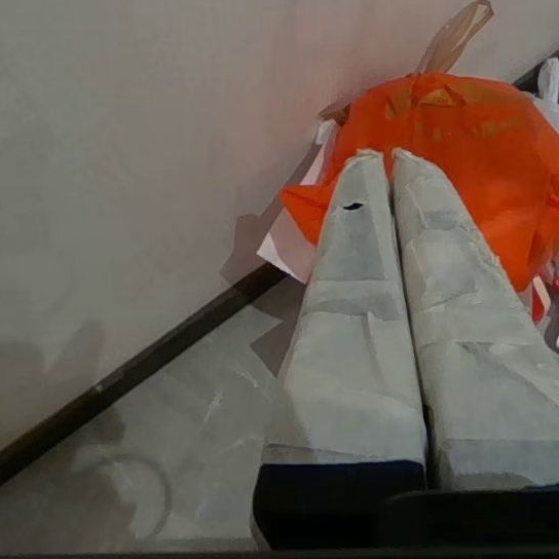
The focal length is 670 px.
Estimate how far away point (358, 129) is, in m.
0.544
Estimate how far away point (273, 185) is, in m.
0.637
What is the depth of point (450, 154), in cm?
51.5
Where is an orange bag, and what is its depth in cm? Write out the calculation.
Position in the image: (467, 122)
Endpoints: (371, 89), (531, 277)
Apparent size = √((531 - 371)² + (277 - 89)²) = 247 px
Actual size ≈ 20.0 cm
Distance = focal length × actual size / apparent size = 670 × 20.0 / 247 = 54.3 cm
